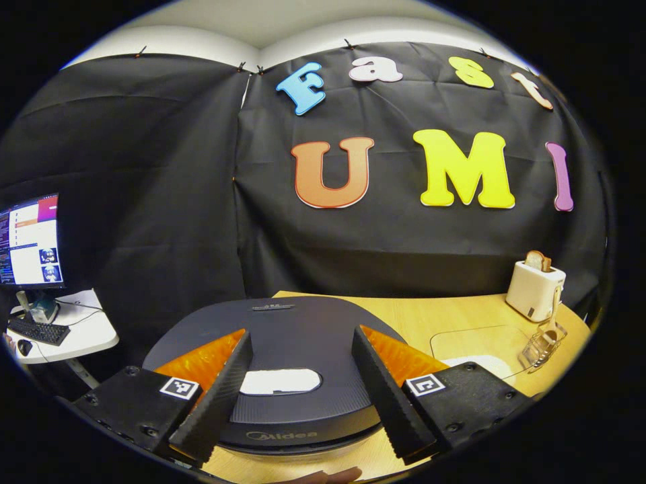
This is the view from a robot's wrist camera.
Operator: Does the surface at (346, 397) fall at a range of less than 4cm from the camera?
Robot: No.
Operator: How much extra depth does the surface at (292, 104) have over the surface at (155, 308) in cm?
Robot: Close to 16.3cm.
Operator: Would you say the surface at (214, 158) is behind the surface at (170, 382), depth-wise, from the camera's view?
Robot: Yes.
Operator: Estimate the distance between the camera and the surface at (326, 247). Use cm.
Robot: Depth: 73.5cm.
Operator: What is the distance between the surface at (170, 382) and the surface at (184, 299), measured point to point in cm?
Robot: ~84.4cm
Operator: What's the depth of the surface at (184, 299) in this frame in cm?
Robot: 71.2cm from the camera.
